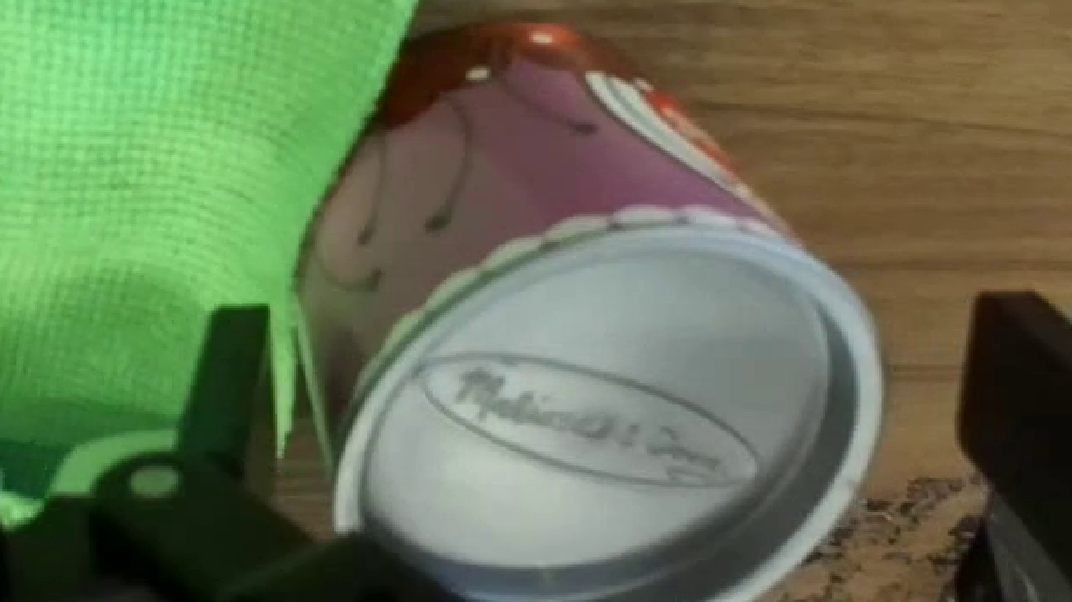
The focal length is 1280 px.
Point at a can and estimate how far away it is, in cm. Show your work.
Location: (597, 359)
Endpoints: (323, 203), (850, 499)
Size in pixels = sqrt((850 - 323)**2 + (499 - 203)**2) = 604 px
Physical size ~ 8.0 cm
Distance = focal length * physical size / size in pixels = 1280 * 8.0 / 604 = 17.0 cm
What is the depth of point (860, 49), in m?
0.193
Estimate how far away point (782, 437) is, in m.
0.170
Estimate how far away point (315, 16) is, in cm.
16.7
